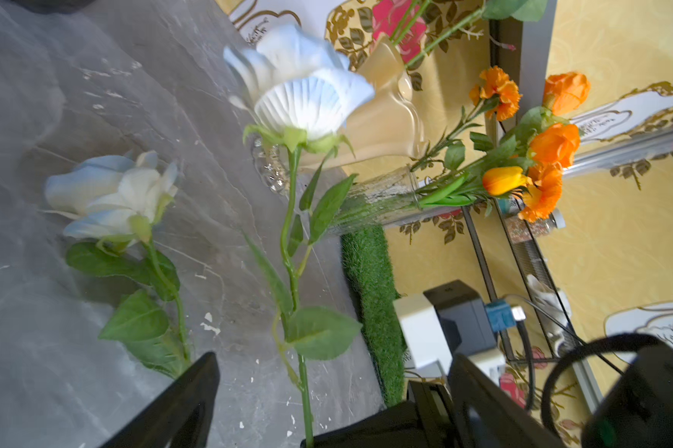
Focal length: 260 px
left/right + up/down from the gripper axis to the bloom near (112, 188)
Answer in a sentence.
Depth aside, aligning with the bloom near (112, 188) needs a move of 5.5 inches to the left and 1.3 inches up.

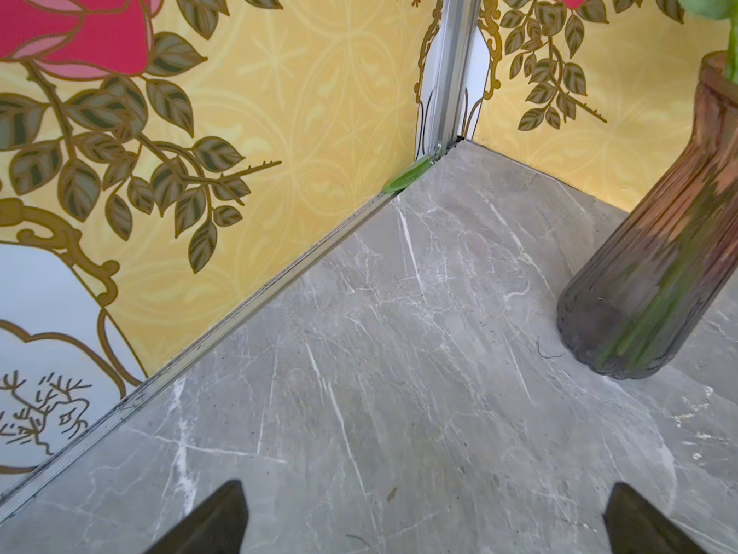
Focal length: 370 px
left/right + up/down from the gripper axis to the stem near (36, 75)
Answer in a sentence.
Depth aside, aligning with the stem near (36, 75) needs a move of 7.5 inches to the left and 3.8 inches up.

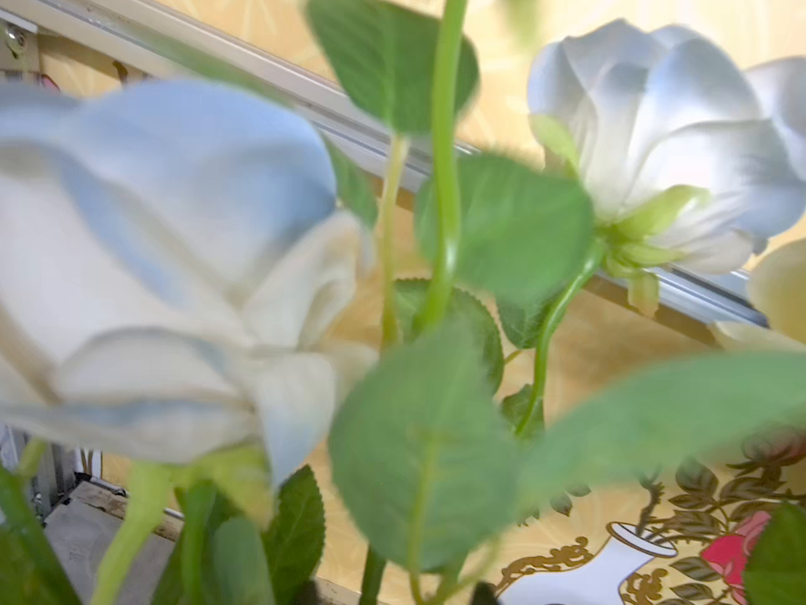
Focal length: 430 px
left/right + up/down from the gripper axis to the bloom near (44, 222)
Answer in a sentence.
Depth aside, aligning with the bloom near (44, 222) needs a move of 1.6 inches to the left and 3.1 inches up.

